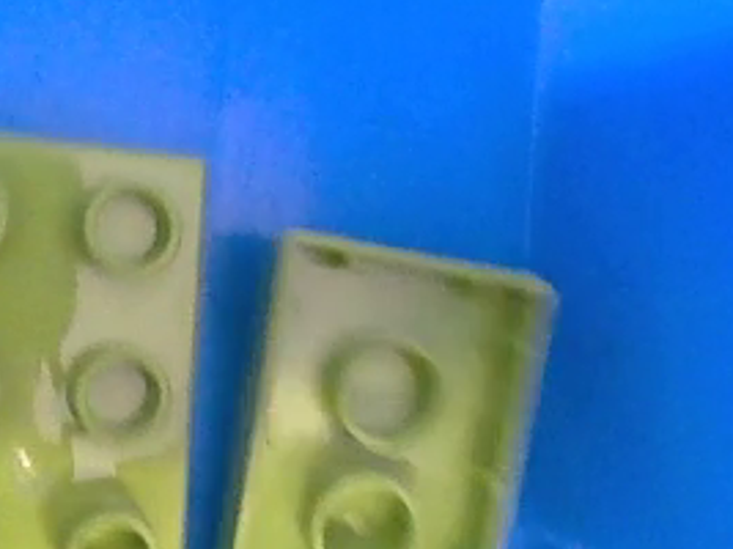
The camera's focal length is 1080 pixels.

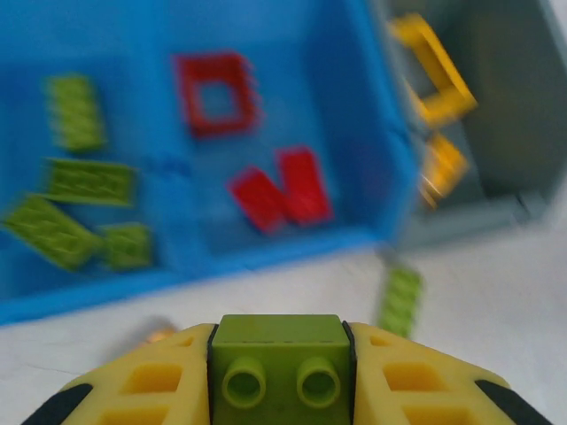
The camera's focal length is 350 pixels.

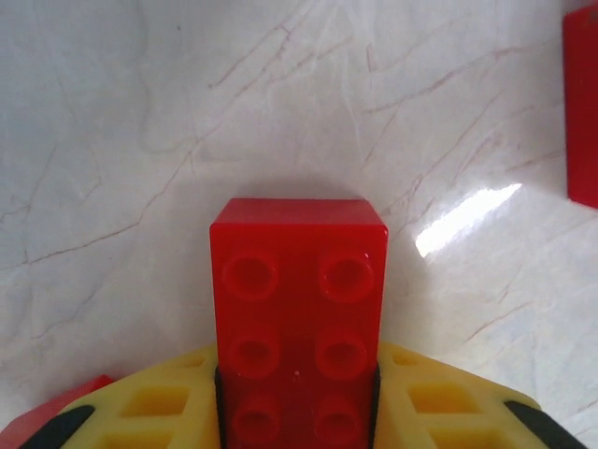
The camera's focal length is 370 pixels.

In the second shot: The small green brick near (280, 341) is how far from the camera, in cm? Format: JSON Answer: {"value_cm": 7.4}
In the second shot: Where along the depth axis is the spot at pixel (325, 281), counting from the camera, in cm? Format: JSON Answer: {"value_cm": 31.2}
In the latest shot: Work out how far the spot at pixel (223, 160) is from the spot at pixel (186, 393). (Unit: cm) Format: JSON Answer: {"value_cm": 4.7}
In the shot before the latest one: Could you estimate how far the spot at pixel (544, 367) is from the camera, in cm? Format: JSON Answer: {"value_cm": 32.9}
